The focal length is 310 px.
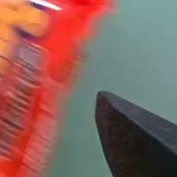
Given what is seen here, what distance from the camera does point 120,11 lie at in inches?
7.60

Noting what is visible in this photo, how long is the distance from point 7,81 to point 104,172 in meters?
0.08

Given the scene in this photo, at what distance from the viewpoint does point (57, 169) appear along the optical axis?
0.18m

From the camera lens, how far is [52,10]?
0.14m

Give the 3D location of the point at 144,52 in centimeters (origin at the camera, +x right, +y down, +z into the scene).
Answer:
(3.1, -2.2, 19.3)

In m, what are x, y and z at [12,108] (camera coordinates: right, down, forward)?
(-0.033, 0.009, 0.133)

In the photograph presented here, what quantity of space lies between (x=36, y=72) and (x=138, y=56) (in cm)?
7.7

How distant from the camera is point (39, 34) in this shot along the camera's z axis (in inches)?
5.38

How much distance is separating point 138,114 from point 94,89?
9.6 centimetres

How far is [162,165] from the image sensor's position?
0.08 m

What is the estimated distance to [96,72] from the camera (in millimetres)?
188

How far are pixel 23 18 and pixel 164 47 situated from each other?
0.09 meters

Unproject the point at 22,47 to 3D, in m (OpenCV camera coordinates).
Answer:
(-0.029, -0.018, 0.136)

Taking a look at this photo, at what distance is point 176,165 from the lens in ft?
0.24

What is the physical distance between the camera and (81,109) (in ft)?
0.61

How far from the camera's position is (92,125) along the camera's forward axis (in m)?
0.19
